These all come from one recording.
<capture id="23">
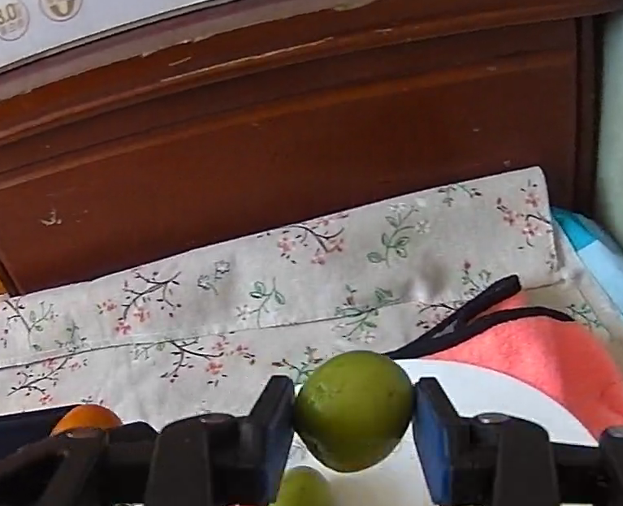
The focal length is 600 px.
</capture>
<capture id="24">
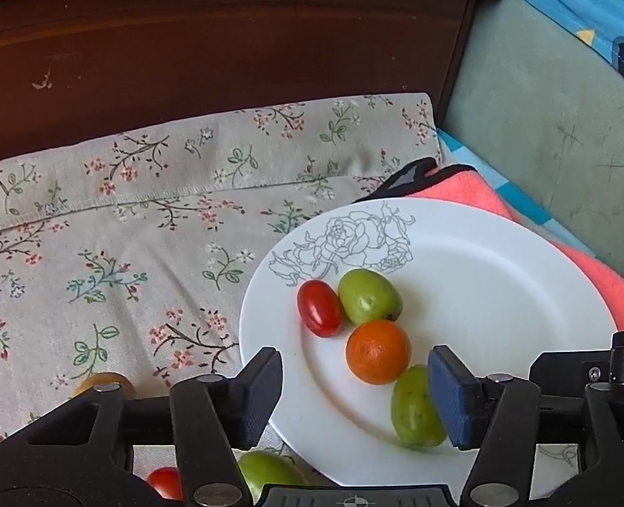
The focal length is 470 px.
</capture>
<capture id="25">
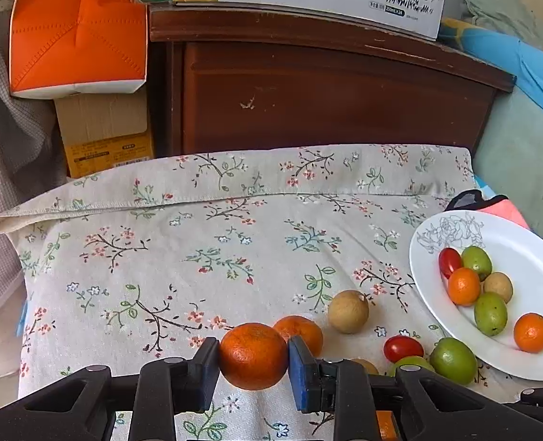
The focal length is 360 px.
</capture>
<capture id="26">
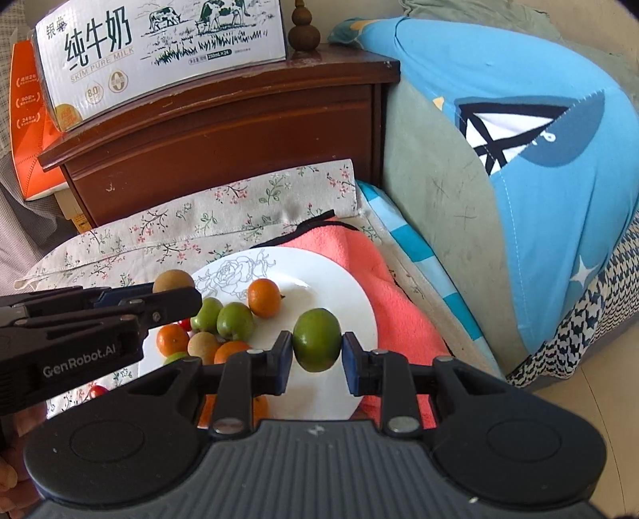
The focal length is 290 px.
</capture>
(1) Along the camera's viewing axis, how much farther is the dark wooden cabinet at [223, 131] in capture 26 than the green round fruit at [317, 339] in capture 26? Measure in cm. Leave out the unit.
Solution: 18.8
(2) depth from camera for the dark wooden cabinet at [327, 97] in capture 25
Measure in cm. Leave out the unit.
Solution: 36.6
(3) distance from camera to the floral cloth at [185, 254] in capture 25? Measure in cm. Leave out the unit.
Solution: 26.8
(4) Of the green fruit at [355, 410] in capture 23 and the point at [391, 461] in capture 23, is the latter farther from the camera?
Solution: Yes.
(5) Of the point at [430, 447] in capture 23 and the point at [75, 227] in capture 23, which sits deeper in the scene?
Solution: point at [75, 227] in capture 23
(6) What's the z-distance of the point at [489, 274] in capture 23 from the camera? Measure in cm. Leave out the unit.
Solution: 37.8
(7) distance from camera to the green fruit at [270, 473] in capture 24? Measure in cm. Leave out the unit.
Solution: 16.0
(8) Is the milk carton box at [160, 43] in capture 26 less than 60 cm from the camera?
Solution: Yes.
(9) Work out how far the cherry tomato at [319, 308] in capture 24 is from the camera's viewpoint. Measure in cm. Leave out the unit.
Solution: 23.1
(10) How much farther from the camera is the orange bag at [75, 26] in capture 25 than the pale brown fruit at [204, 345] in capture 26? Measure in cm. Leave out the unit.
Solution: 10.7
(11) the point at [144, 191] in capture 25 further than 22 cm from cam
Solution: Yes.
